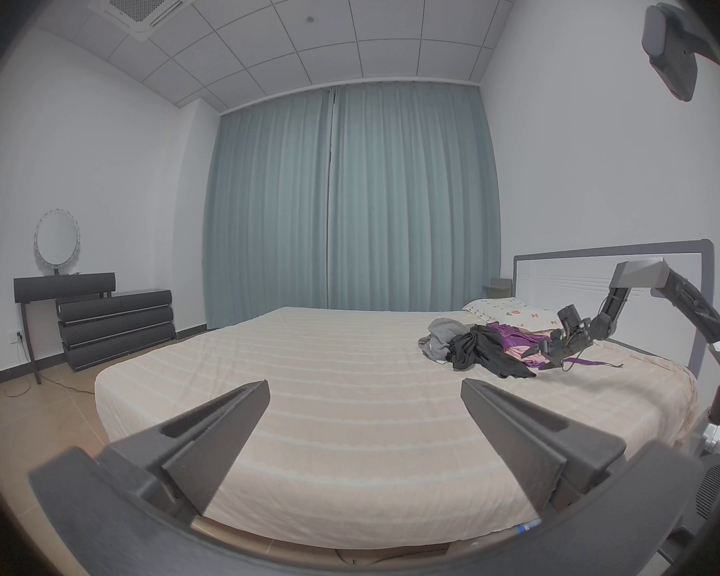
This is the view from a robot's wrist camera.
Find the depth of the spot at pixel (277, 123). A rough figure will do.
~1.96 meters.
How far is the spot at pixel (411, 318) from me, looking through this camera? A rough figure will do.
~1.40 meters.
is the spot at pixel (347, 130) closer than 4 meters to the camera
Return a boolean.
True
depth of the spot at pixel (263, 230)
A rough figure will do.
~2.07 meters.
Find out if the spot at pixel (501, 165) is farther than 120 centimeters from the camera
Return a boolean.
True
